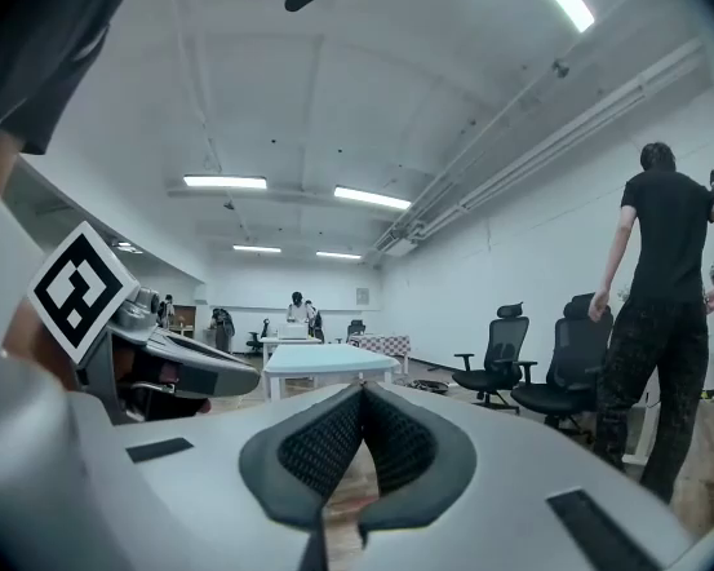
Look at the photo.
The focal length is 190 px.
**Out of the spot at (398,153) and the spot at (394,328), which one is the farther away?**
The spot at (394,328)

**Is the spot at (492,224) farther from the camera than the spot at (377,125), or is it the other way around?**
The spot at (492,224)

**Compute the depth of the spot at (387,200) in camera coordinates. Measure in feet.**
8.9 ft

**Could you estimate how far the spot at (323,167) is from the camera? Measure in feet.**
9.9 ft

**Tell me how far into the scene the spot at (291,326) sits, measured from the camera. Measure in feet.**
9.2 ft

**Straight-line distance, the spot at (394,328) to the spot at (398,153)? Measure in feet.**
14.0 ft

